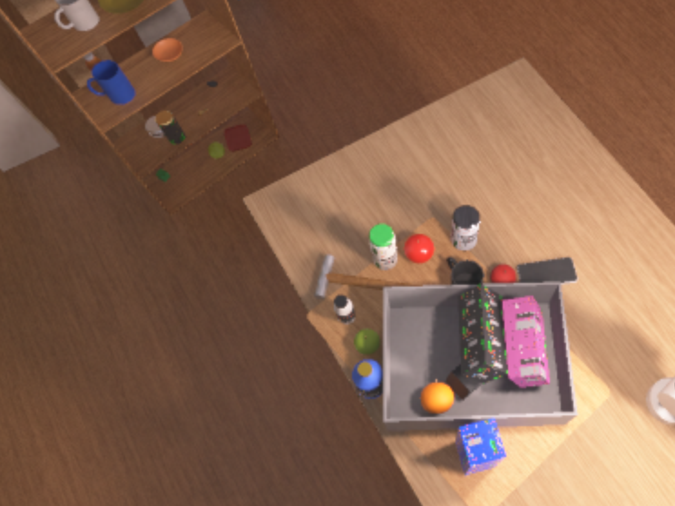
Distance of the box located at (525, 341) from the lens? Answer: 1.13 meters
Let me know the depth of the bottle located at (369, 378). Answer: 1.20 meters
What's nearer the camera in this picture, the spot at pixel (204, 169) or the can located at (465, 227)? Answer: the can located at (465, 227)
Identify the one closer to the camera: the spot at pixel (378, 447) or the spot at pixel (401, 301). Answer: the spot at pixel (401, 301)
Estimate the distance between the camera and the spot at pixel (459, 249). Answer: 1.43 meters
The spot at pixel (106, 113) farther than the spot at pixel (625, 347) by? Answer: 0.87 meters
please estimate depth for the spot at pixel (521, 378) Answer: 1.12 meters
